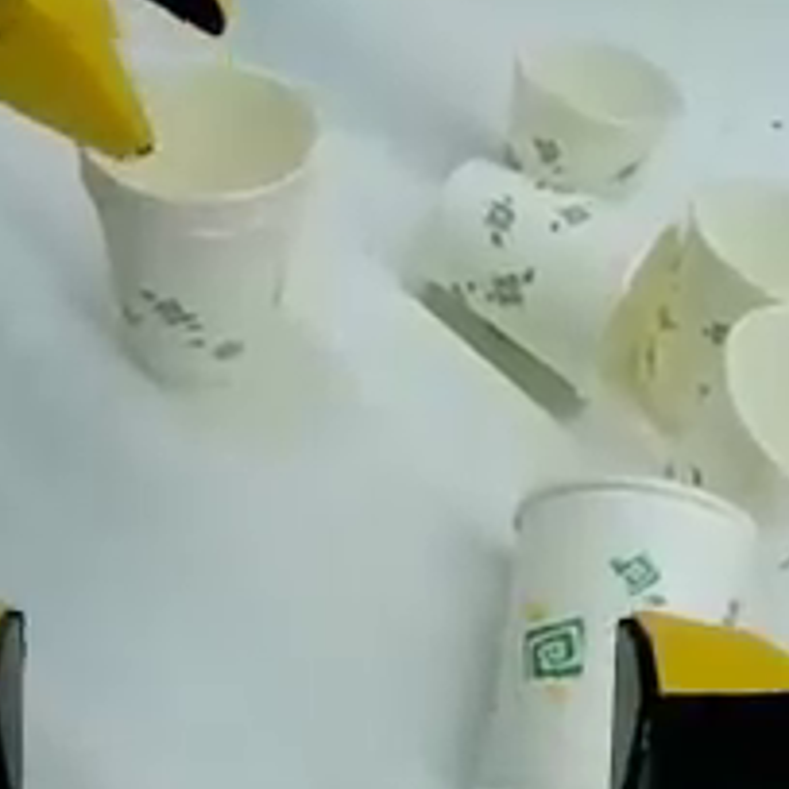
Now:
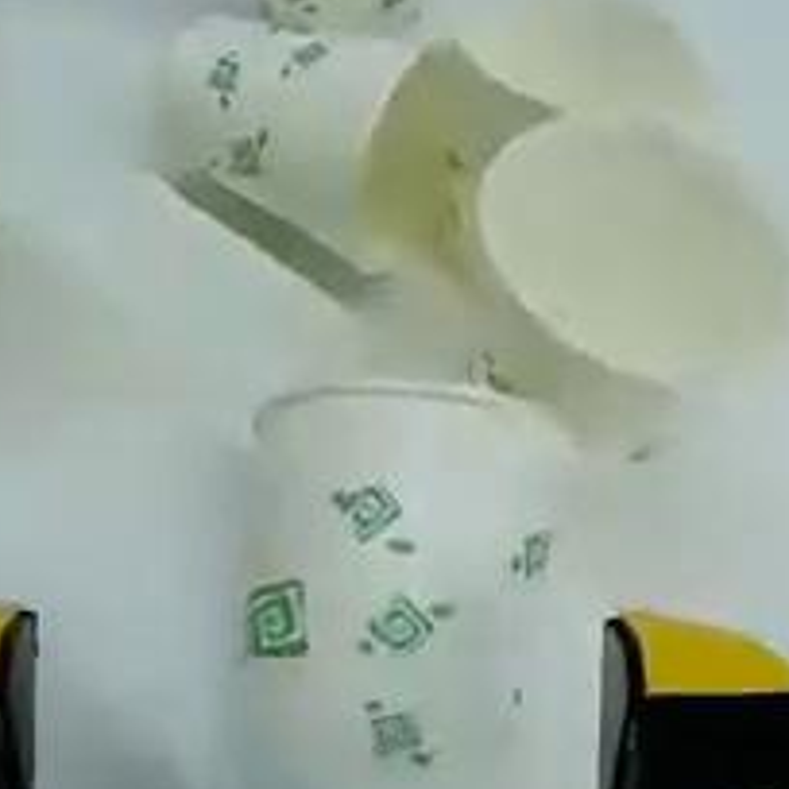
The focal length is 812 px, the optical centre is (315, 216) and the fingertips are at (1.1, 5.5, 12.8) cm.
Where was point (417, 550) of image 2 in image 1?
[667, 604]
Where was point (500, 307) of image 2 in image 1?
[694, 438]
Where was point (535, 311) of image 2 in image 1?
[764, 446]
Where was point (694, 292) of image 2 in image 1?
out of view
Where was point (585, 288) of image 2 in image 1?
out of view
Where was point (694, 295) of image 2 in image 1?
out of view
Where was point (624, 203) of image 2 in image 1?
out of view
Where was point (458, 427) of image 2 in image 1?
[698, 523]
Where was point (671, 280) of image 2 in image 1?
out of view
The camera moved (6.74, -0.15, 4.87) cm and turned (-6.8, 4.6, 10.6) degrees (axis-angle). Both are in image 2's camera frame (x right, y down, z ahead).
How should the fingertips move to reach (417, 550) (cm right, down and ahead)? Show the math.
In image 1: (667, 604)
Lens distortion: too large to triangulate
Depth ≈ 13.3 cm
Right of the camera ≈ 1.8 cm
Down from the camera ≈ 5.9 cm
From the fingertips = (right, down, depth) - fingertips = (1.8, 5.9, 13.3) - (1.1, 5.5, 12.8) = (0.7, 0.4, 0.5) cm
Between the fingers? maybe
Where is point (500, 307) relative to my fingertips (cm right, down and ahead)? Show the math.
In image 1: (694, 438)
Lens distortion: too large to triangulate
Depth ≈ 15.8 cm
Right of the camera = (x - centre x) · depth / focal length = (500 - 315) · 15.8 / 812 = 3.6 cm
Down from the camera = (y - centre y) · depth / focal length = (307 - 216) · 15.8 / 812 = 1.8 cm
From the fingertips = (right, down, depth) - fingertips = (3.6, 1.8, 15.8) - (1.1, 5.5, 12.8) = (2.5, -3.7, 3.0) cm
Between the fingers? no
